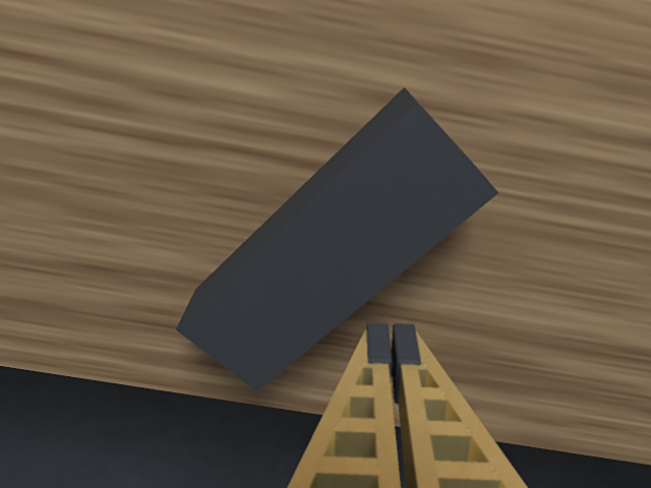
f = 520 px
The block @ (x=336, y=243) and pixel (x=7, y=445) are 49.2 centimetres apart.
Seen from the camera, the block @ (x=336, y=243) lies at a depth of 21.2 centimetres.
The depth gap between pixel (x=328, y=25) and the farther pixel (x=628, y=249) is 3.9 centimetres.
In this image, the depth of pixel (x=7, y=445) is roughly 52.3 centimetres.
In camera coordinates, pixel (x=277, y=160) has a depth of 23.5 centimetres.
